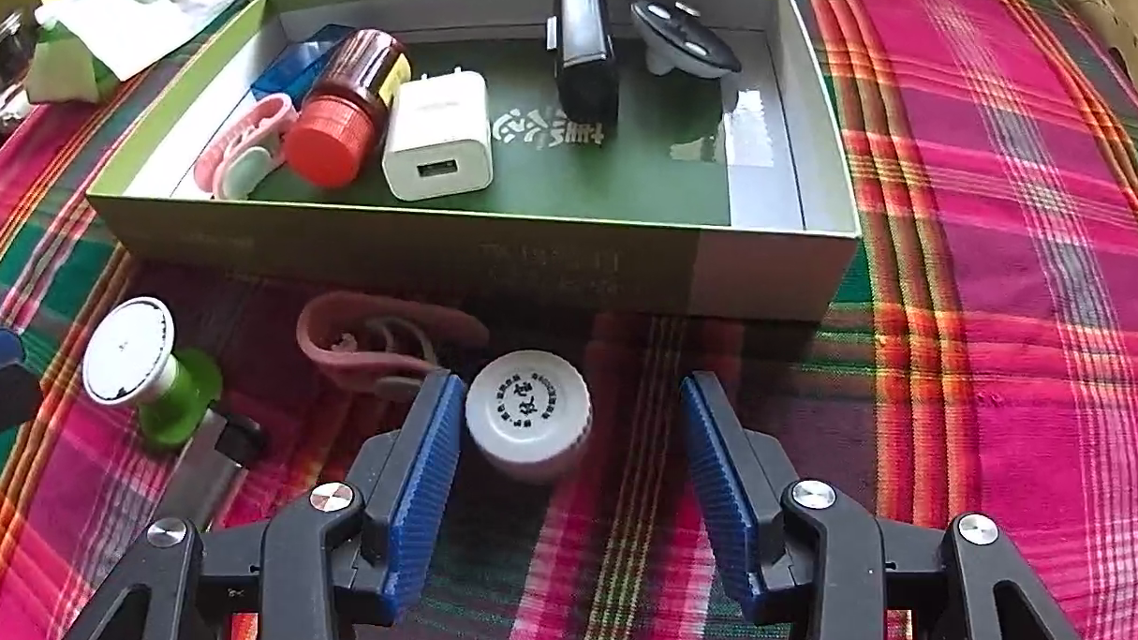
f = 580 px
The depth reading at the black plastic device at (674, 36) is 19.3 centimetres.
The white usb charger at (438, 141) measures 3.2 centimetres across.
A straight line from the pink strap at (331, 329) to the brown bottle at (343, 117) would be 7.2 centimetres long.
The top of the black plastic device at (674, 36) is 2.7 centimetres above the table.
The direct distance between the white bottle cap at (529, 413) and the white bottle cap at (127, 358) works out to 10.6 centimetres.
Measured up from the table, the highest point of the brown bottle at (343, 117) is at 3.2 centimetres.
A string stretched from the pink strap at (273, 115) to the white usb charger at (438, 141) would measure 8.9 centimetres.
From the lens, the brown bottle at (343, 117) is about 17.2 centimetres away.
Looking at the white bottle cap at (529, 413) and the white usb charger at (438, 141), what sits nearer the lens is the white bottle cap.
